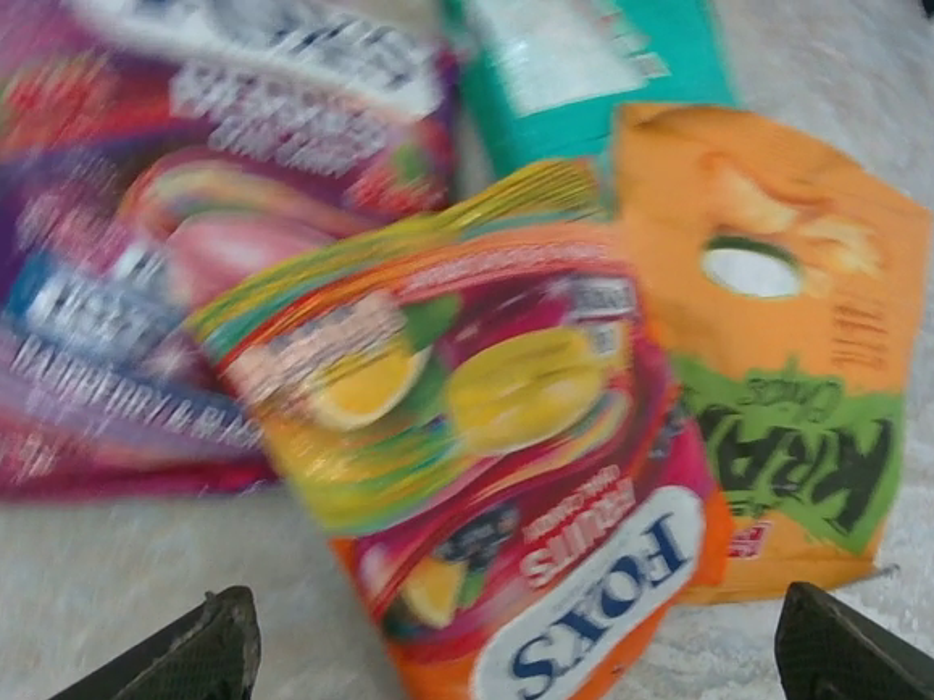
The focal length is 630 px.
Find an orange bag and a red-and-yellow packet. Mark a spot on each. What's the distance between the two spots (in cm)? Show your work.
Orange bag: at (778, 257), depth: about 23.3 cm
Red-and-yellow packet: at (458, 386), depth: about 16.6 cm
Gap in the image plane: about 12.3 cm
Depth gap = 23.3 - 16.6 = 6.7 cm
Total distance = sqrt(gap in the image plane^2 + depth gap^2) = sqrt(12.3^2 + 6.7^2) = 14.0 cm
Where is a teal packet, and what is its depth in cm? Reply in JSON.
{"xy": [552, 65], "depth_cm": 22.4}
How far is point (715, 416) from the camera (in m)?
0.235
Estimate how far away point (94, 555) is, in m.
0.157
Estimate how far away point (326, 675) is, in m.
0.179
